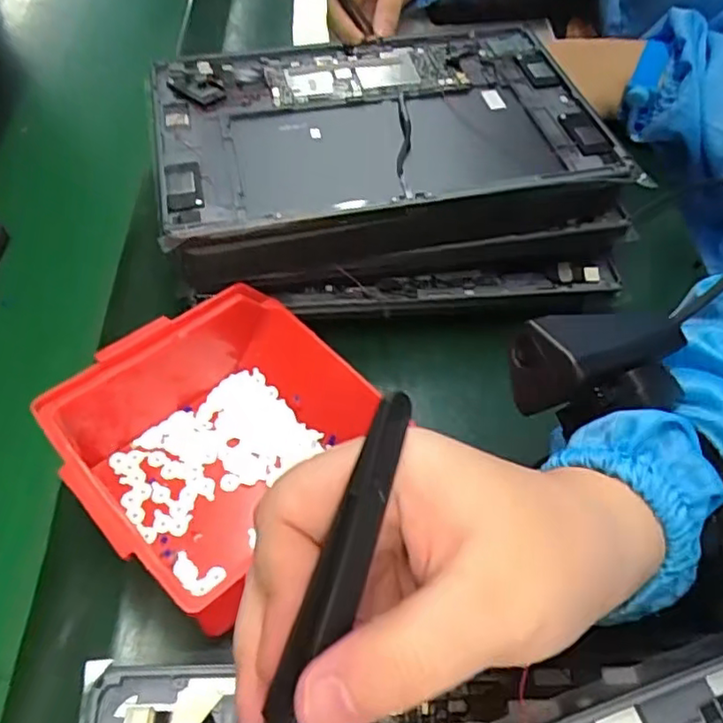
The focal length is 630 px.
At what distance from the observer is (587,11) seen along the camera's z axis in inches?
22.89

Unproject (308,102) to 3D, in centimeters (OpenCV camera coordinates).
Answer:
(-3.1, -15.4, 37.7)

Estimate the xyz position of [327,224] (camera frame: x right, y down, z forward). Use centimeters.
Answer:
(-1.7, -6.9, 31.9)

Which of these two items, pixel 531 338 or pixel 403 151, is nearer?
pixel 531 338

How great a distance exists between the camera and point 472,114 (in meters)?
0.381

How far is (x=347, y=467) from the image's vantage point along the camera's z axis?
16.2 centimetres

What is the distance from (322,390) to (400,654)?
0.207 metres

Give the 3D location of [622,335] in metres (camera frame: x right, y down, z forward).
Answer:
(0.098, -0.010, 0.238)

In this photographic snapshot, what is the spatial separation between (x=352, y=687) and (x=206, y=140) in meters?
0.306

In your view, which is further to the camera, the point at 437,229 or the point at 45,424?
the point at 437,229

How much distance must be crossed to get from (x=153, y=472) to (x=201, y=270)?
0.106m

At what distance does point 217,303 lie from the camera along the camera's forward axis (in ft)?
1.022

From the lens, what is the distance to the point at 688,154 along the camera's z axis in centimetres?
48.9

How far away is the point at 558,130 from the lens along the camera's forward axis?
1.217ft

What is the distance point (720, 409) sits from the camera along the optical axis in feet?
0.749

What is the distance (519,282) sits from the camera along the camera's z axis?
1.246 ft

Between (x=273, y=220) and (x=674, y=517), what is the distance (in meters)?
0.219

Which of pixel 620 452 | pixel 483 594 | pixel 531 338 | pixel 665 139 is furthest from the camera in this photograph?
pixel 665 139

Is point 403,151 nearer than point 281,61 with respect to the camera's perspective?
Yes

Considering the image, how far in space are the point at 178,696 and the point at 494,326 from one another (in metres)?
0.260

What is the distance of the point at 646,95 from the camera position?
458 millimetres

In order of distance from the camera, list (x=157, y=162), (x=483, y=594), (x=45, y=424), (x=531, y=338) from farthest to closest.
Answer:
(x=157, y=162) → (x=45, y=424) → (x=531, y=338) → (x=483, y=594)

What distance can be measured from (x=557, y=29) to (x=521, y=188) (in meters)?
0.361
